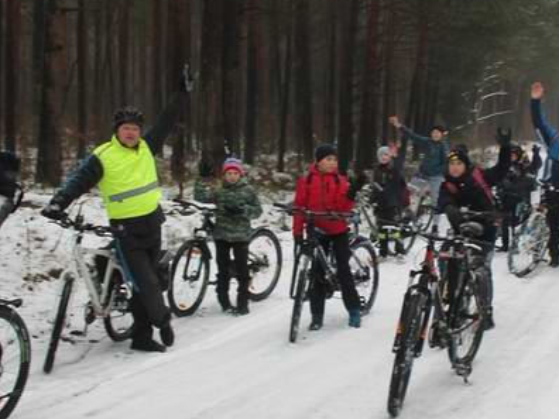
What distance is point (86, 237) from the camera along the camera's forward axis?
11.9 meters

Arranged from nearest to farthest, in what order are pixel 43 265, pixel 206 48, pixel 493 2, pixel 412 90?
pixel 43 265 → pixel 206 48 → pixel 493 2 → pixel 412 90

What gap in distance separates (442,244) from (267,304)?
345cm

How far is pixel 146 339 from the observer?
789 centimetres

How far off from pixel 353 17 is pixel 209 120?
681 cm

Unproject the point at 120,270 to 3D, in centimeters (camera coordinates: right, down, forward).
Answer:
(-144, 55, 793)

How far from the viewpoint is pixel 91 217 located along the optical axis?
1288 cm

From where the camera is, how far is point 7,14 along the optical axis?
22523 mm

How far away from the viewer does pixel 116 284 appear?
8.04 m

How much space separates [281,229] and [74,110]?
35.3 metres

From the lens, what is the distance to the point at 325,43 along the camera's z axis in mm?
34661

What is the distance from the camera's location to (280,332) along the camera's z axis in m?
8.58

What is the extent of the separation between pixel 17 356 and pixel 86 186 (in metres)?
1.97

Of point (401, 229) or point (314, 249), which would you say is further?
point (314, 249)

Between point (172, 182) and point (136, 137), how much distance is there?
10.9m

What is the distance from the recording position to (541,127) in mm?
11797

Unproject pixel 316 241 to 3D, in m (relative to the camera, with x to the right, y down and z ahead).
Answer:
(0.39, 0.33, 8.58)

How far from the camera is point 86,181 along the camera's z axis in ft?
24.6

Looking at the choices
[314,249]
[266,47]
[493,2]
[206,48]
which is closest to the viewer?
[314,249]

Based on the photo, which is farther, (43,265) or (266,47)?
(266,47)

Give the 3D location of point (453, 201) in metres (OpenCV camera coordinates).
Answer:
(1.85, -0.09, 8.77)

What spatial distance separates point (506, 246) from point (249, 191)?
624 centimetres

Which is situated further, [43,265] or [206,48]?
[206,48]
